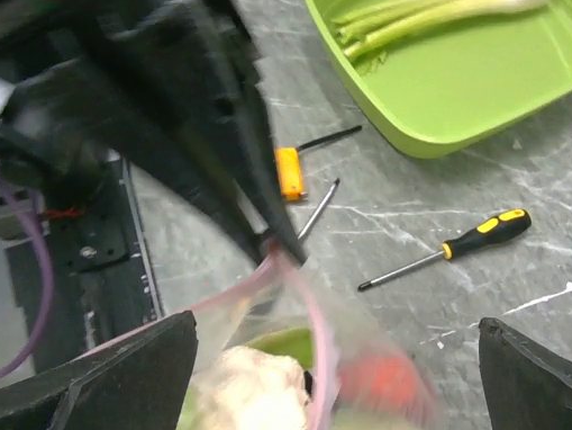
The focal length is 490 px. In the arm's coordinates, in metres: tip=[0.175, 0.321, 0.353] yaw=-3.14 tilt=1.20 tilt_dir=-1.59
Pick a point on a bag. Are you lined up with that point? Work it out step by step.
Bag: at (296, 385)
Going straight down, the gripper lands at: (328, 400)
Error right in the picture: about -0.021 m
Error up in the picture: about -0.001 m
Picture right, in the arm's axes = (cos(yaw), sin(yaw)) = (cos(-3.14), sin(-3.14)) = (-1.000, -0.002)
Picture up, in the arm's axes = (-sin(yaw), cos(yaw)) = (0.002, -1.000)
Move = error right * picture right + error up * picture up = -0.021 * (-1.000, -0.002) + (-0.001) * (0.002, -1.000) = (0.021, 0.001) m
Target = tip + move = (0.175, 0.321) + (0.021, 0.001) = (0.196, 0.322) m
Distance to move = sqrt(0.021^2 + 0.001^2) = 0.021 m
Lined up (within 0.02 m)? 0.021 >= 0.02, so no
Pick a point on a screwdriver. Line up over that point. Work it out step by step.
Screwdriver: at (510, 223)
Going straight down, the gripper lands at: (328, 400)
Error right in the picture: about 0.189 m
Error up in the picture: about 0.181 m
Picture right, in the arm's axes = (cos(yaw), sin(yaw)) = (cos(-3.14), sin(-3.14)) = (-1.000, -0.002)
Picture up, in the arm's axes = (-sin(yaw), cos(yaw)) = (0.002, -1.000)
Move = error right * picture right + error up * picture up = 0.189 * (-1.000, -0.002) + 0.181 * (0.002, -1.000) = (-0.189, -0.181) m
Target = tip + move = (0.175, 0.321) + (-0.189, -0.181) = (-0.014, 0.140) m
Distance to move = sqrt((-0.189)^2 + (-0.181)^2) = 0.262 m
Lined up before the move (within 0.02 m)? 0.262 >= 0.02, so no
